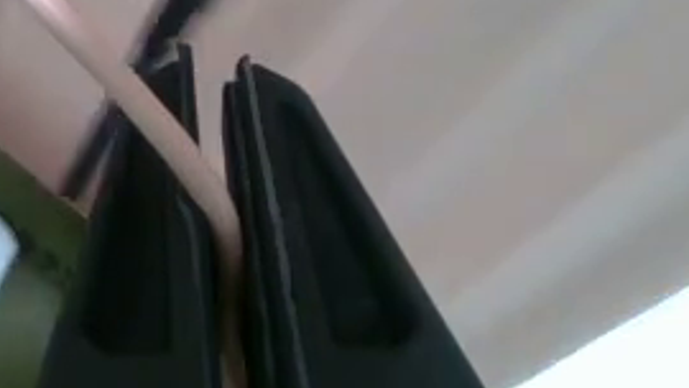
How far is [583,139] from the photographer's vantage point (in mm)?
901

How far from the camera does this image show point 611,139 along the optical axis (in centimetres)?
90.2

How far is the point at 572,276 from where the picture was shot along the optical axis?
42.16 inches

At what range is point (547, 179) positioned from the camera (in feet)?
3.114

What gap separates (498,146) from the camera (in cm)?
90.8

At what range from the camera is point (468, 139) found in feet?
2.950

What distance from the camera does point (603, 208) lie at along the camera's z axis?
983 millimetres

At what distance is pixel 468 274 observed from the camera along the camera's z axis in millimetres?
1073
